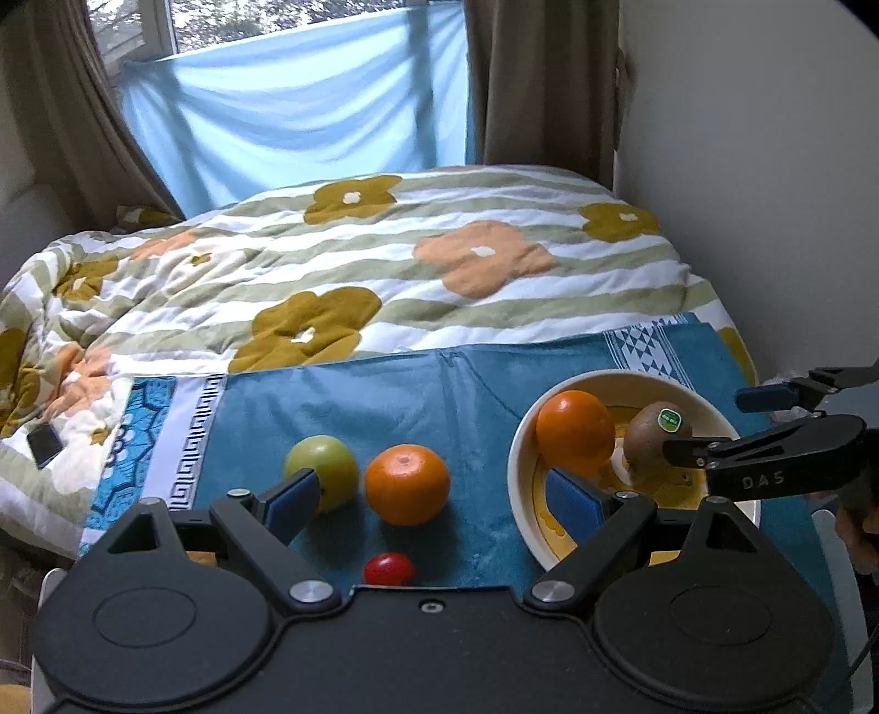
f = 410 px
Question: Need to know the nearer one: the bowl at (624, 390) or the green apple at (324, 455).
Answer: the green apple

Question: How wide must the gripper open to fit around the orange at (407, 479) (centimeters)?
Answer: approx. 5.6cm

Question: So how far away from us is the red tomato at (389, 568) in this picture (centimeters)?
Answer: approx. 23.4cm

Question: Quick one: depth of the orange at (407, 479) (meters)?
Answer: approx. 0.257m

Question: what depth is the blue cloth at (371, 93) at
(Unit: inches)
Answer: approx. 46.6in

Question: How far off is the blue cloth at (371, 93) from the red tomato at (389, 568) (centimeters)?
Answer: approx. 149.5cm

